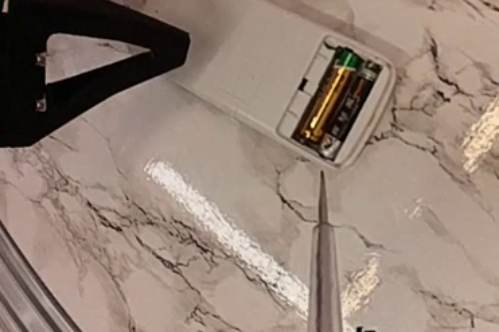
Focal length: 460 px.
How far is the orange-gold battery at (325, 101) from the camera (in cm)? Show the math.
Real span: about 4.4 cm
Edges: (304, 143), (352, 51)
Span in pixels = sqrt((352 - 304)^2 + (143 - 51)^2) = 104 px
Depth = focal length * real span / span in pixels = 460 * 4.4 / 104 = 19.5 cm
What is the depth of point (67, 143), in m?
0.252
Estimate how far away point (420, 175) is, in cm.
19.7
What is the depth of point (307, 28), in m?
0.200
